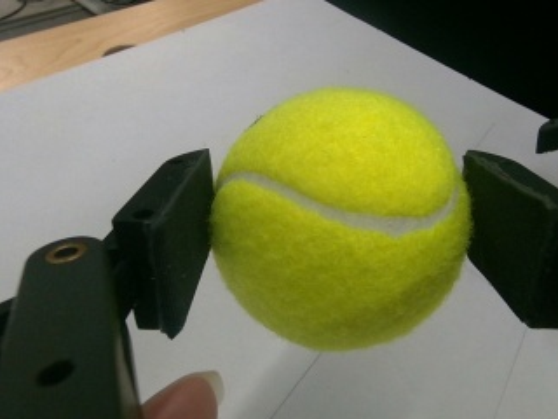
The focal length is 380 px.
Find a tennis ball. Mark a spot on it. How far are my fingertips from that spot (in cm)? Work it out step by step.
Where the fingertips would meet: pixel (328, 193), depth ≈ 10.8 cm
Tennis ball: pixel (340, 219), depth ≈ 6.5 cm
Ahead = object depth - fingertip depth = 6.5 - 10.8 = -4.3 cm
Right of the fingertips ≈ 0.0 cm
Down from the fingertips ≈ 0.6 cm
Total distance = √(ahead² + right² + down²) = √((-4.3)² + 0.0² + 0.6²) = 4.3 cm
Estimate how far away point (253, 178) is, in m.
0.071
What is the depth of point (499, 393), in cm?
21.0
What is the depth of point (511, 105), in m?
0.417
